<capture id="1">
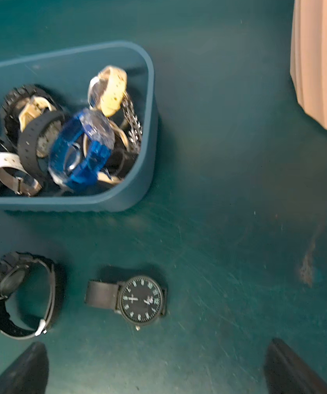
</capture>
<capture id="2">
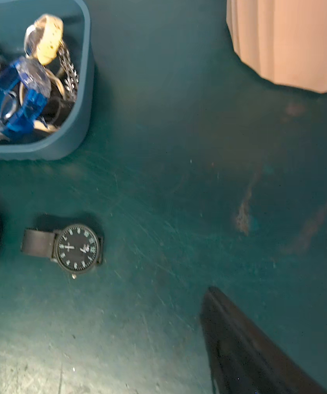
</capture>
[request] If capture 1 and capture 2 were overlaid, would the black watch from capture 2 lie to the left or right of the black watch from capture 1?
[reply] left
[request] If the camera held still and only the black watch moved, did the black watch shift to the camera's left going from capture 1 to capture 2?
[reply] yes
